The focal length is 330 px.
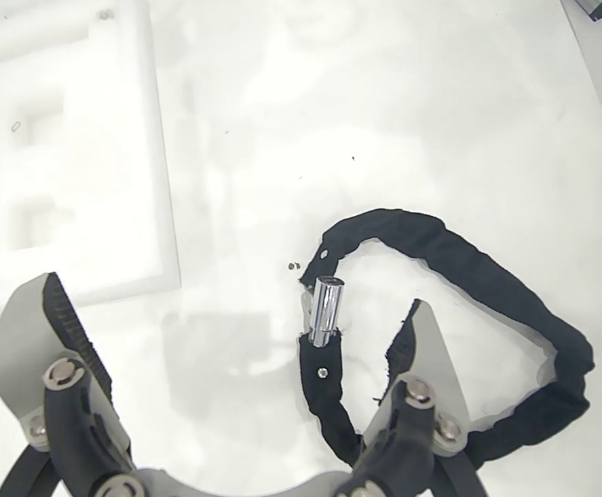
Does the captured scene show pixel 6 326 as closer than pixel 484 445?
Yes

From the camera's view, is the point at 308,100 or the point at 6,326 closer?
the point at 6,326

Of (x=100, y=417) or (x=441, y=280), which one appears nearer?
(x=100, y=417)

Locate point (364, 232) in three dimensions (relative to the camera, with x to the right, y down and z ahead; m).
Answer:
(0.047, -0.011, 0.257)

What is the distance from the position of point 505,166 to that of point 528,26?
0.152 m

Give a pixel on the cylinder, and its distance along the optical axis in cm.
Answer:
(326,311), 22.0 cm

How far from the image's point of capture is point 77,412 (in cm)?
6.1

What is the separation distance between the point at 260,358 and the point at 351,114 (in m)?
0.223

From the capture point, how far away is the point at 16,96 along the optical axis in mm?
253

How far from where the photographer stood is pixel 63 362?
0.069 m

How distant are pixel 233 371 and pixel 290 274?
89mm

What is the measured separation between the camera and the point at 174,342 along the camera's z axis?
242mm

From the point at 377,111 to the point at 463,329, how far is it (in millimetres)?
195

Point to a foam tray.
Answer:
(45, 145)

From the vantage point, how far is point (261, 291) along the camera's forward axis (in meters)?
0.259

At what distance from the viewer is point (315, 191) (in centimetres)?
28.4

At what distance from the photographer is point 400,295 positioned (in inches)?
10.50

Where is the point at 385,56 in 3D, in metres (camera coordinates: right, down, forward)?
(0.075, -0.172, 0.323)

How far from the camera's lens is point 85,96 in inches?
10.04
